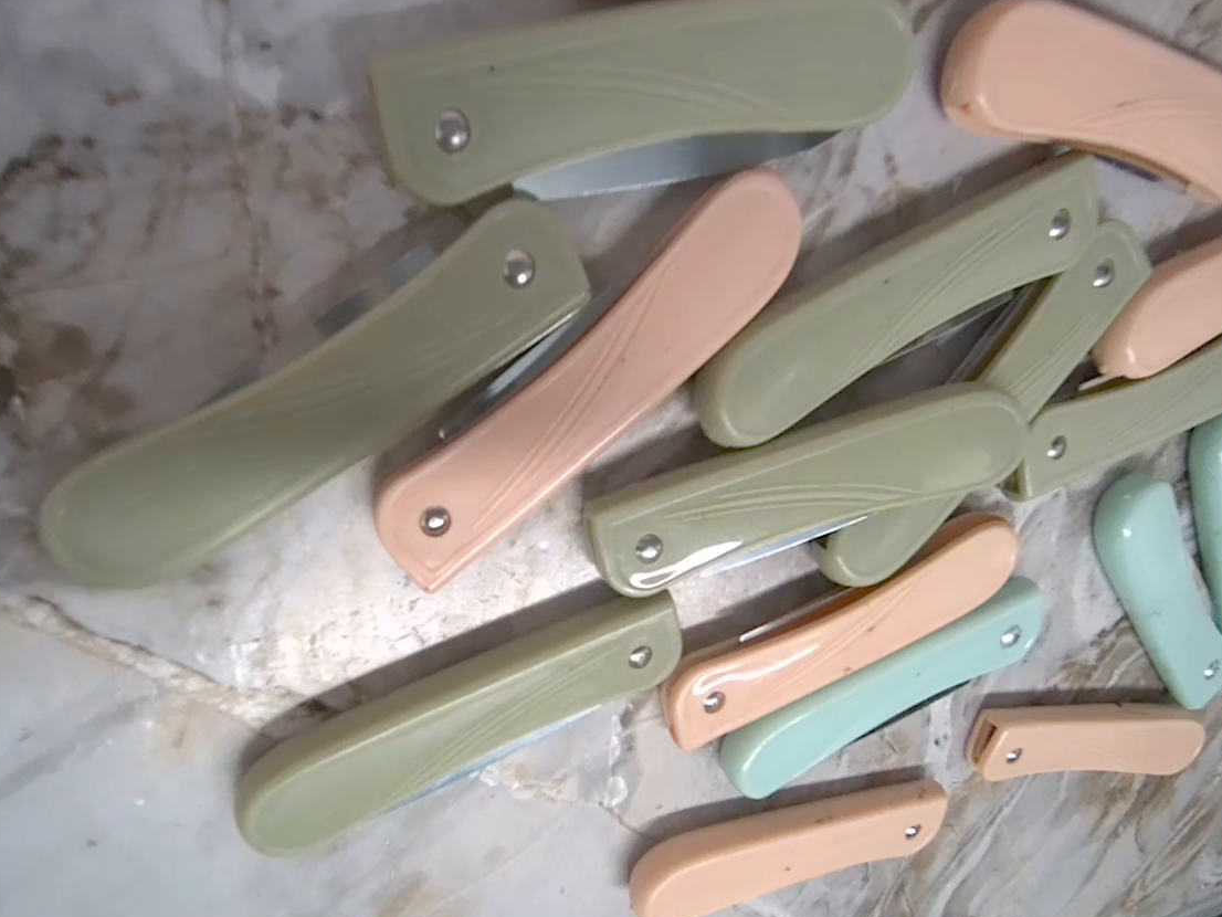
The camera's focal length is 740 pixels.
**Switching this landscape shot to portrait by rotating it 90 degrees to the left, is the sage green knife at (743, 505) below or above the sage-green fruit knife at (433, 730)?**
above

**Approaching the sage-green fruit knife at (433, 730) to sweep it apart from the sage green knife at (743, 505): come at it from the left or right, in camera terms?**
right

